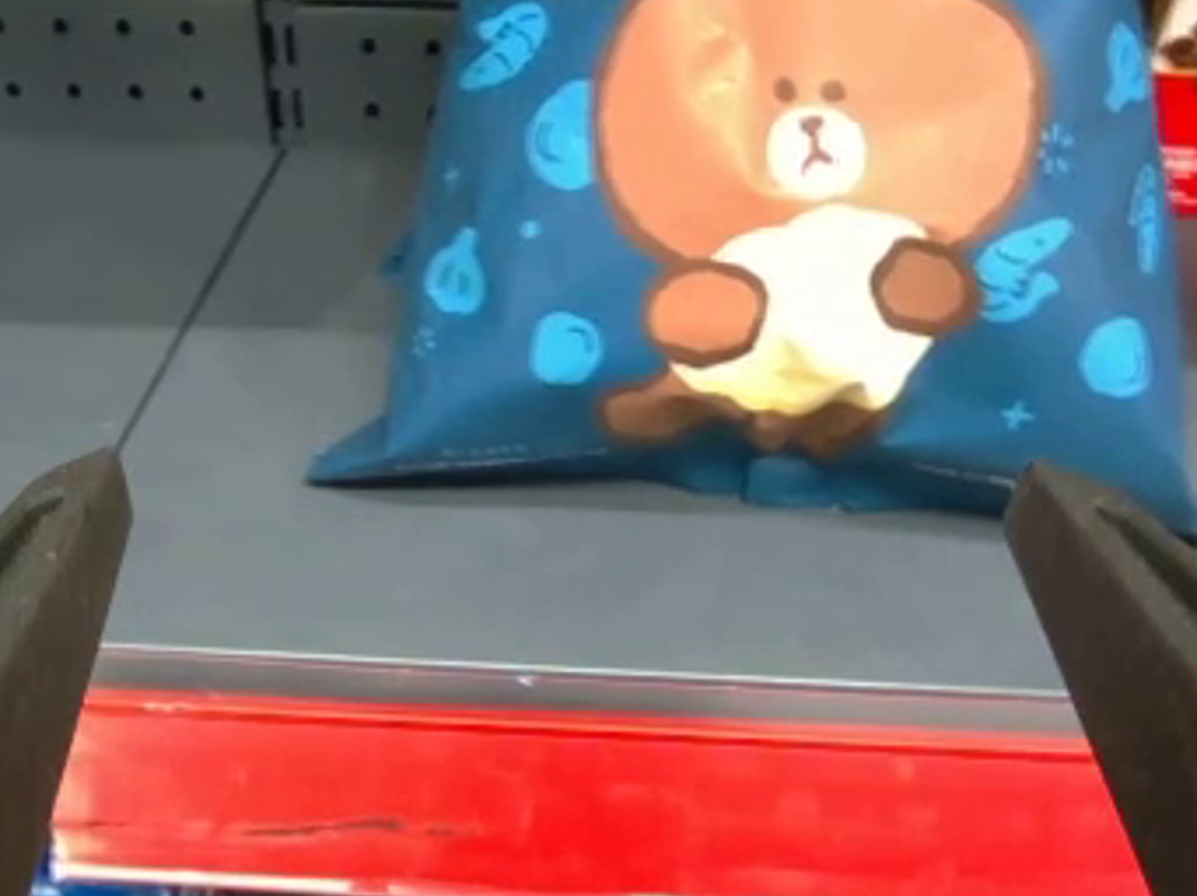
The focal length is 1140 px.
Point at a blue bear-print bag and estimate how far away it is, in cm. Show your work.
Position in the image: (785, 267)
Endpoints: (423, 172), (1171, 219)
Size in pixels = √((1171 - 423)² + (219 - 172)²) = 749 px
Real size ≈ 16.5 cm
Depth = focal length × real size / size in pixels = 1140 × 16.5 / 749 = 25.1 cm
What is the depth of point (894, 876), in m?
0.234
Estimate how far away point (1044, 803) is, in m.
0.228
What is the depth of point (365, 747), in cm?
23.2
